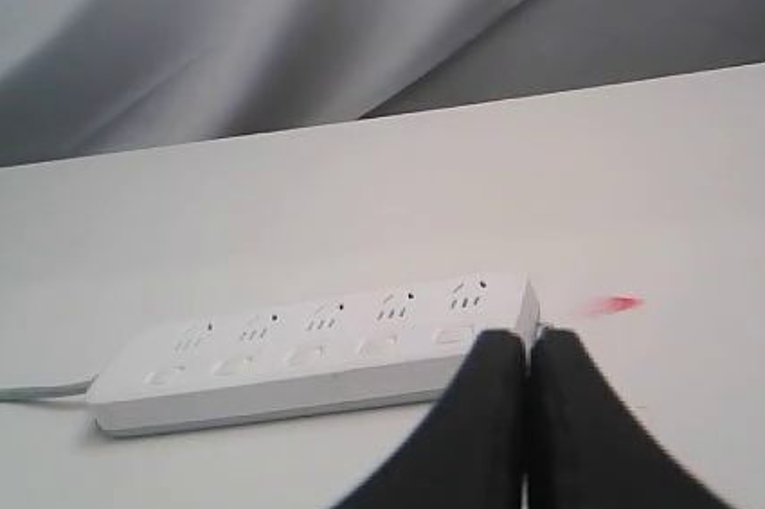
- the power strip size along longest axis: 25 cm
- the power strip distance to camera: 44 cm
